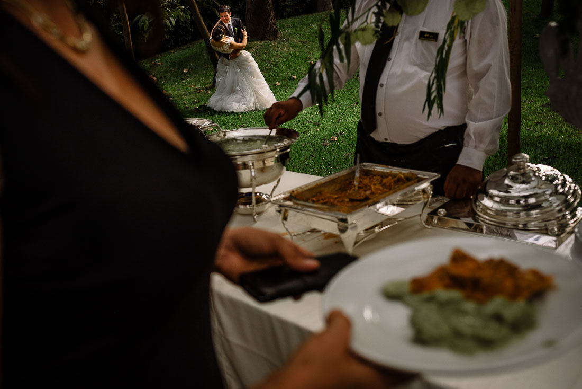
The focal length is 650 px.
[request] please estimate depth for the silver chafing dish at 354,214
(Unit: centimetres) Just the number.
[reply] 225
